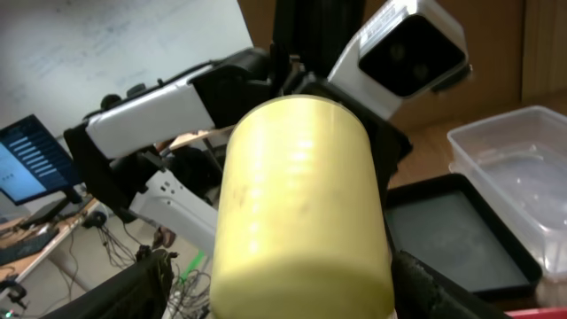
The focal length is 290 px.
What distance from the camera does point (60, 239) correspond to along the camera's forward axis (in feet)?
4.968

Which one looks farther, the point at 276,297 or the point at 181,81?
the point at 181,81

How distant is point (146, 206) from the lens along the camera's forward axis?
397mm

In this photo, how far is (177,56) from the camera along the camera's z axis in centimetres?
318.6

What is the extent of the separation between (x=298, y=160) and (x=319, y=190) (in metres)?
0.013

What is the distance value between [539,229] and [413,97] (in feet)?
1.155

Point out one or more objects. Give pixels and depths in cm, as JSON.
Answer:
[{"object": "black tray", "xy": [452, 231], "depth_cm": 54.2}]

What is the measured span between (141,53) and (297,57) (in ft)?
11.541

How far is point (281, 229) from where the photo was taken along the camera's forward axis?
0.082 m

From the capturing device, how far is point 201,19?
2.982 metres

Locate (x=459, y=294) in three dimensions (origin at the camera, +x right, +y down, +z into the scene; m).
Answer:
(0.041, 0.031, 0.065)

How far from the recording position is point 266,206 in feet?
0.291

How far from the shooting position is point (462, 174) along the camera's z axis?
618 millimetres

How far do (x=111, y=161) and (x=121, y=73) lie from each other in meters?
3.522

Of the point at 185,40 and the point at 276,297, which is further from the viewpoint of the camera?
the point at 185,40

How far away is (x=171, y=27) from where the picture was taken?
10.010ft

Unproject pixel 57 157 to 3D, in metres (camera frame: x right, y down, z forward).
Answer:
(-1.305, -0.006, 1.660)
